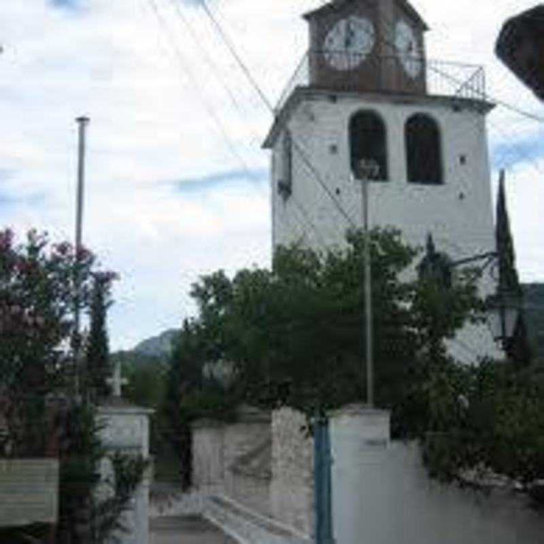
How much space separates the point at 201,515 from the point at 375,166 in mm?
15513

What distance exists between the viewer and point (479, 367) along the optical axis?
54.8 feet

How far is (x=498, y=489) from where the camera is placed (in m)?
16.5

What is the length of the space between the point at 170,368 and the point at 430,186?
1292 cm

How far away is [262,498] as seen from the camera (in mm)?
25531

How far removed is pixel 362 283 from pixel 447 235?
19901mm

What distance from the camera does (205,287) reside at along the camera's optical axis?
34.2 metres

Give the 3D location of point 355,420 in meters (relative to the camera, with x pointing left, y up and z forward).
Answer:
(-1.06, -1.90, 16.14)

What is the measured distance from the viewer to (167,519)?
31.7 meters

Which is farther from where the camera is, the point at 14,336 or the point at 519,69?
the point at 14,336

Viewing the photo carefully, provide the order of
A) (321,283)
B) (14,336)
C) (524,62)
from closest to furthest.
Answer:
(524,62), (14,336), (321,283)

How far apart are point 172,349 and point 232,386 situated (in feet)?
45.4

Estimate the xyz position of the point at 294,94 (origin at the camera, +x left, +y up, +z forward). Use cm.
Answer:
(-73, 569, 4056)

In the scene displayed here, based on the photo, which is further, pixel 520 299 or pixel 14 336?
pixel 520 299

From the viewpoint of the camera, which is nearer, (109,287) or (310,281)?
(109,287)

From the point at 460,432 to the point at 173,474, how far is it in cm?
3781

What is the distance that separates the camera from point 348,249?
2356 centimetres

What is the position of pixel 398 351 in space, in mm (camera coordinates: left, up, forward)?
(-2010, -1273, 20125)

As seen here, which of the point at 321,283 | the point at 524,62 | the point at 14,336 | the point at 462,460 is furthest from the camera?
the point at 321,283

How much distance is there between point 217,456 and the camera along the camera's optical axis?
3441 centimetres

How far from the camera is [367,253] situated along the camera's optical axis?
1833cm

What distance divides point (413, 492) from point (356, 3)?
2762cm

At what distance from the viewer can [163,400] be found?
48531mm
